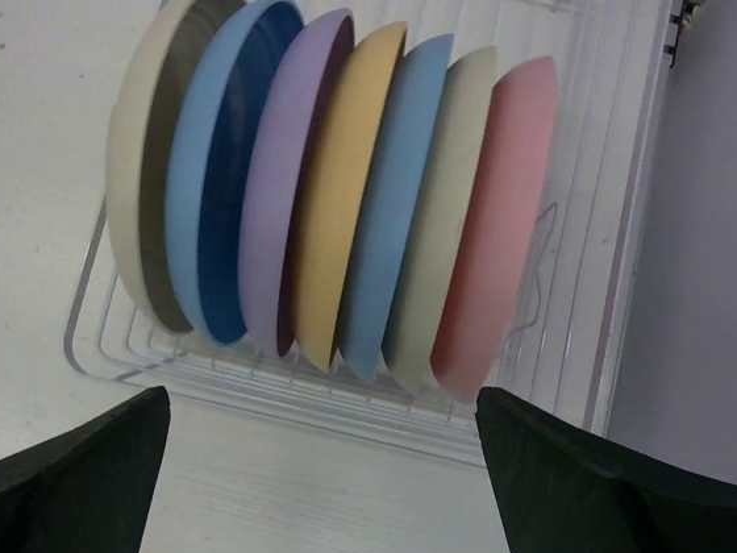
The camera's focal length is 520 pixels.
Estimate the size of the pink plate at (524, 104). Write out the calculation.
True size ≈ 16.5 cm
Edges: (457, 397), (537, 59)
Apparent size = √((537 − 457)² + (397 − 59)²) = 347 px
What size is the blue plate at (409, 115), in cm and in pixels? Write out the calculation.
True size ≈ 15.9 cm
Edges: (351, 366), (427, 39)
Apparent size = √((427 − 351)² + (366 − 39)²) = 336 px
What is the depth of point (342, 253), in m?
0.217
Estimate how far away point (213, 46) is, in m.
0.219
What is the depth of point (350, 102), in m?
0.215
